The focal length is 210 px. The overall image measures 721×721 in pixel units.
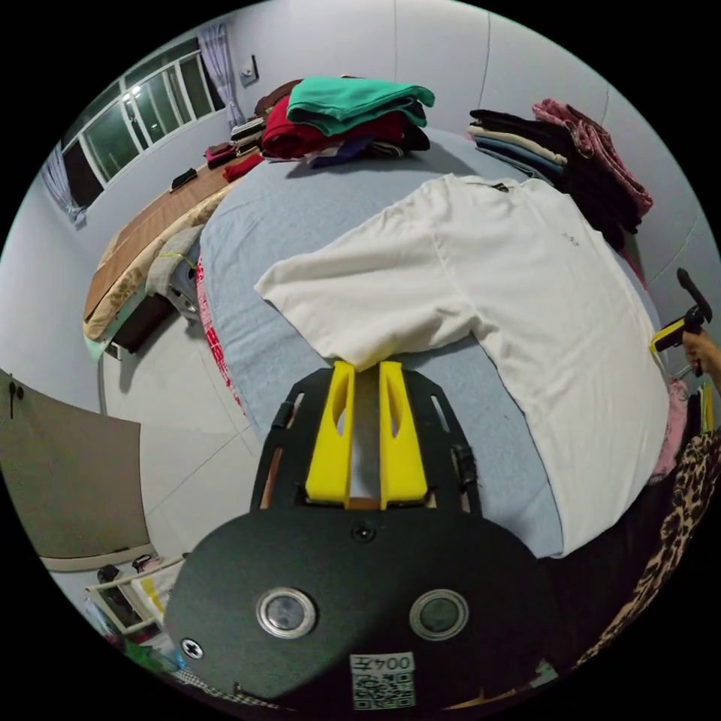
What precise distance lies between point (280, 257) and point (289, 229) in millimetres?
66

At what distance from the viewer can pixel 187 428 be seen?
998 mm

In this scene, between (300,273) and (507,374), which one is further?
(300,273)

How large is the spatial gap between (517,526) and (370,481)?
0.535ft

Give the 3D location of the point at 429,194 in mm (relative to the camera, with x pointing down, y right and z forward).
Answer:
(-303, 116, 290)

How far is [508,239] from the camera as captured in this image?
259 millimetres

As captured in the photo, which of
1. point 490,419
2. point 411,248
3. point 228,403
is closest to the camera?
point 490,419

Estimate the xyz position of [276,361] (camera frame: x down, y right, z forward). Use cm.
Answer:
(-0.5, -8.7, 19.9)

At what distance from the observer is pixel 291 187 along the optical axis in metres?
0.32

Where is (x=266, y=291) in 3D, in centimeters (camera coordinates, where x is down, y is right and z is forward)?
(-8.9, -11.5, 22.8)

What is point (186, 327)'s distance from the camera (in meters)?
1.20

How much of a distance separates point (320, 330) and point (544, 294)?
309mm

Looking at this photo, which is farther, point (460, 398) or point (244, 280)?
point (244, 280)

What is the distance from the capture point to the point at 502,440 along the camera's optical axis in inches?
6.69

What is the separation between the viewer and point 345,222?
270 millimetres

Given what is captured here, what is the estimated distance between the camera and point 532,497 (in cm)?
14.8

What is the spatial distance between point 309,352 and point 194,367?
1.39 metres

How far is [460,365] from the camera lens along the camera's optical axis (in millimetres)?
195

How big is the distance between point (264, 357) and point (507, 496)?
10.94 inches

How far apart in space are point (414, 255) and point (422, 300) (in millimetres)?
71

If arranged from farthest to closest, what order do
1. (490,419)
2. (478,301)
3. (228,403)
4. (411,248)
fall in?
(228,403) → (411,248) → (478,301) → (490,419)

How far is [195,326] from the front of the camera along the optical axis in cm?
120.1

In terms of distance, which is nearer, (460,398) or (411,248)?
(460,398)
